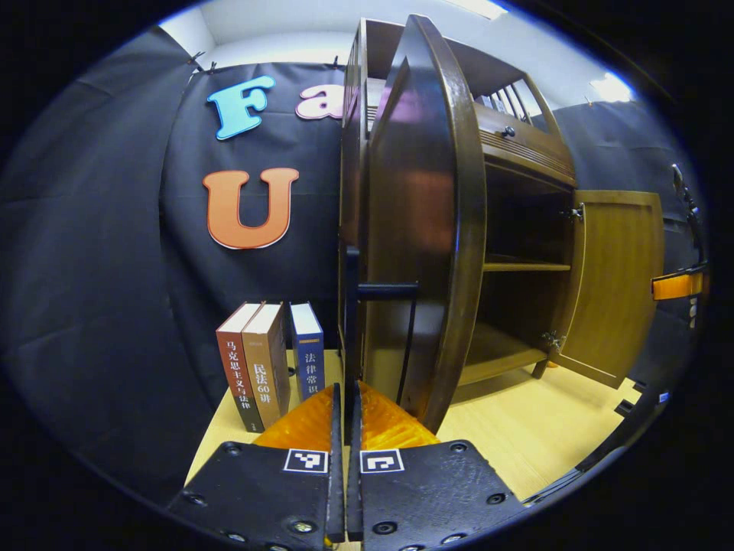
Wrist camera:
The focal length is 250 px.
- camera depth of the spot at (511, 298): 69.2 cm
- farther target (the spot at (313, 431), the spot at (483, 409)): the spot at (483, 409)
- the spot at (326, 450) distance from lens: 6.4 cm
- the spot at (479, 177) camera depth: 8.6 cm
